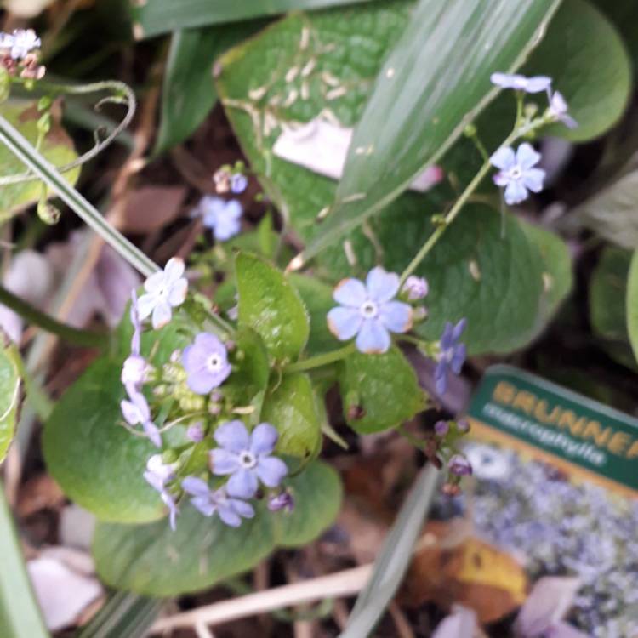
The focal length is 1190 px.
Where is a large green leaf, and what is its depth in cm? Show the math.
Pixel: (397, 219)
Edges: (257, 37), (517, 346)
Size in pixels = sqrt((517 - 257)^2 + (346 - 37)^2) = 404 px
Actual size: about 6.0 cm
Distance from the camera = focal length * actual size / size in pixels = 1190 * 6.0 / 404 = 17.7 cm
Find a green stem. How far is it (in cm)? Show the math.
Pixel: (452, 213)
Edges: (400, 284), (517, 128)
Size in pixels = sqrt((517 - 400)^2 + (284 - 128)^2) = 195 px
Actual size: about 2.3 cm
Distance from the camera = focal length * actual size / size in pixels = 1190 * 2.3 / 195 = 14.0 cm
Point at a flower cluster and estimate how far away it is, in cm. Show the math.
Pixel: (197, 416)
Edges: (146, 281), (241, 521)
Size in pixels = sqrt((241 - 146)^2 + (521 - 281)^2) = 258 px
Actual size: about 3.0 cm
Distance from the camera = focal length * actual size / size in pixels = 1190 * 3.0 / 258 = 13.8 cm
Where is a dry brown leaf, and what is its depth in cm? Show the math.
Pixel: (464, 576)
Edges: (412, 564), (526, 590)
Size in pixels = sqrt((526 - 412)^2 + (590 - 564)^2) = 117 px
Actual size: about 1.8 cm
Distance from the camera = focal length * actual size / size in pixels = 1190 * 1.8 / 117 = 18.3 cm
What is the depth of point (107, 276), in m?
0.214
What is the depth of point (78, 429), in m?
0.170
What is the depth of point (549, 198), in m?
0.218
